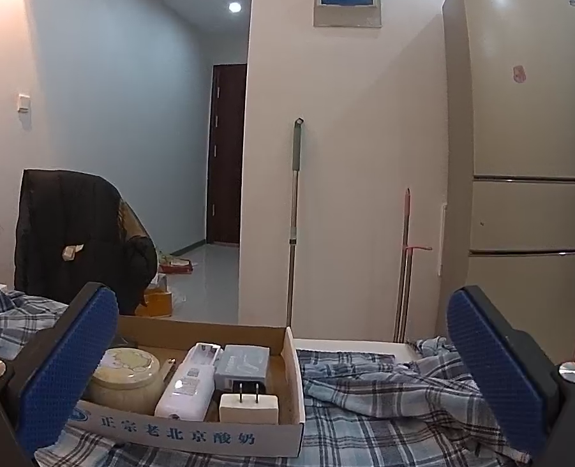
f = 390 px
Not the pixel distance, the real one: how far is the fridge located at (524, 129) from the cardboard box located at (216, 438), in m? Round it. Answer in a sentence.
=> Taking depth into account, the fridge located at (524, 129) and the cardboard box located at (216, 438) are 1.3 m apart.
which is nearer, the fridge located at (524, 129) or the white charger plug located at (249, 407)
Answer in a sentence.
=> Between the white charger plug located at (249, 407) and the fridge located at (524, 129), the nearer to the camera turns out to be the white charger plug.
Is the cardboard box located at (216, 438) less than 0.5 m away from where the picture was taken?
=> yes
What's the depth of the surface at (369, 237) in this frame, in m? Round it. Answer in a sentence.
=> The distance between the lens and the surface at (369, 237) is 1.7 m.
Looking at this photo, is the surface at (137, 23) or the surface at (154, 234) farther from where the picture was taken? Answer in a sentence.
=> Of the surface at (137, 23) and the surface at (154, 234), the one farther from the camera is the surface at (154, 234).
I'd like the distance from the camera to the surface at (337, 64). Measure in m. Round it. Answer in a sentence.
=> From the viewpoint of this photo, the surface at (337, 64) is 1.7 m away.
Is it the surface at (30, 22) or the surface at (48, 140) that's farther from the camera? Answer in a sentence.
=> Between the surface at (30, 22) and the surface at (48, 140), the more distant from the lens is the surface at (48, 140).
